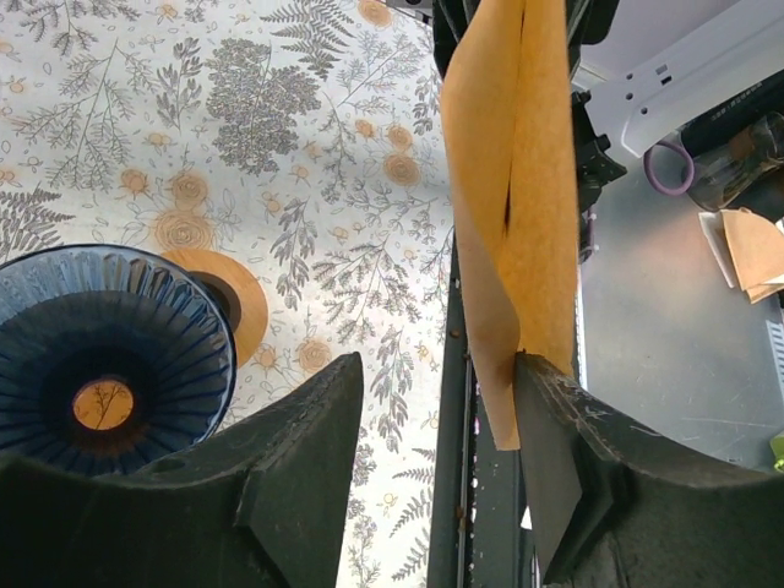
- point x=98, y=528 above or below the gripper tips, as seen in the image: below
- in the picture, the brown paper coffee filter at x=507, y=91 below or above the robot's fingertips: above
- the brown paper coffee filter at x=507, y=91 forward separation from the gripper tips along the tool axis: 4.3cm
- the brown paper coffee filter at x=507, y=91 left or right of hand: right
